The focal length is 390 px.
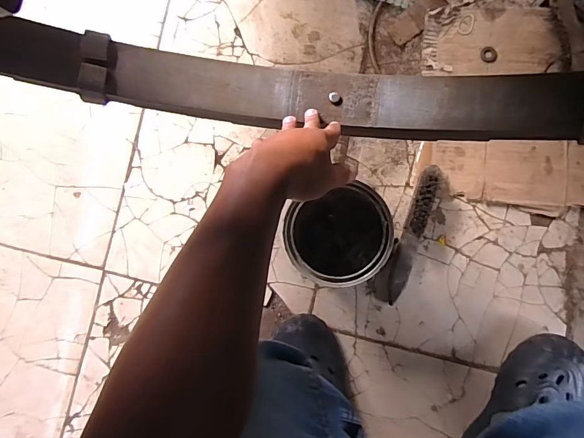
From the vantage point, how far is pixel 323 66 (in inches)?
28.73

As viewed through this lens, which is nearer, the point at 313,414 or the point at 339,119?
the point at 313,414

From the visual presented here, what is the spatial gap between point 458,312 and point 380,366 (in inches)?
6.14

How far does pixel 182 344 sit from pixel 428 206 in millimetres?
481

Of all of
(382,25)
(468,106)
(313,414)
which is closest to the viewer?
(313,414)

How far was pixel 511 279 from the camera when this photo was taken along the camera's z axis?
63.6 cm

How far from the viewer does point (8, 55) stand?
405 mm

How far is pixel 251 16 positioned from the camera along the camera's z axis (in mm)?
757

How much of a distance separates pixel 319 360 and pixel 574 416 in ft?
1.08

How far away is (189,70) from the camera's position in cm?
45.8

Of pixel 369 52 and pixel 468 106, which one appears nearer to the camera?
pixel 468 106

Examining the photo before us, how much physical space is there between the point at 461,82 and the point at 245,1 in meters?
0.51

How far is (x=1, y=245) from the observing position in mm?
780

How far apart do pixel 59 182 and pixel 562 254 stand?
36.86 inches

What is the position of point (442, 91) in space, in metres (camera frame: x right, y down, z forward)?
(0.167, -0.141, 0.432)

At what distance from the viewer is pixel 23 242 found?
0.78 meters

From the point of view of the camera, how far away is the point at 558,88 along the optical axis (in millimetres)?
393

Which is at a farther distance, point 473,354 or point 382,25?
point 382,25

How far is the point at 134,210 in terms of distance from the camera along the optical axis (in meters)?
0.76

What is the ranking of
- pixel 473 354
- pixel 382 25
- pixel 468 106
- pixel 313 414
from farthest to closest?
1. pixel 382 25
2. pixel 473 354
3. pixel 468 106
4. pixel 313 414

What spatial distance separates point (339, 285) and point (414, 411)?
275mm

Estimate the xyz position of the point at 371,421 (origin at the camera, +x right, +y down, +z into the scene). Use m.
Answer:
(0.129, 0.328, 0.634)

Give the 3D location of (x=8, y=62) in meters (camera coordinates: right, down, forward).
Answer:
(-0.289, -0.160, 0.410)
